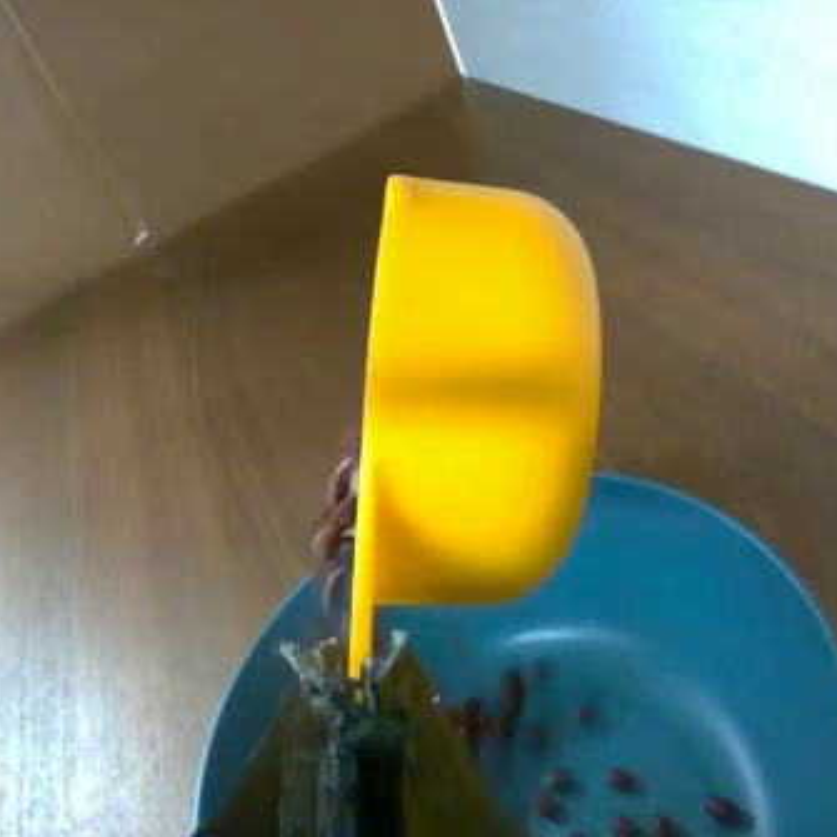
What size is the yellow scoop along its longest edge?
About 5.6 centimeters
Do you know how wide the yellow scoop is?
About 2.9 centimeters
Estimate the distance from the camera to the yellow scoop.
About 9.7 centimeters
